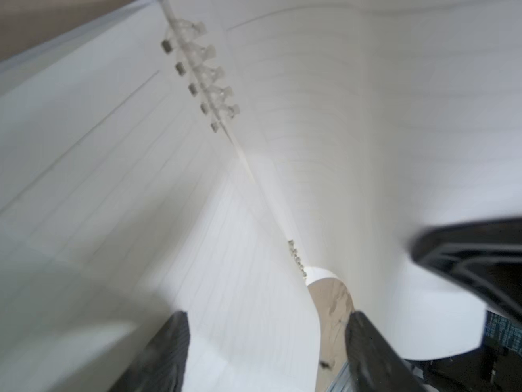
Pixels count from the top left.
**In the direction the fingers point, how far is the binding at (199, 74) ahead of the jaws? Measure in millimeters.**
59 millimeters

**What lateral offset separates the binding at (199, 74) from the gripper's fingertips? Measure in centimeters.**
Left 3.1 centimeters

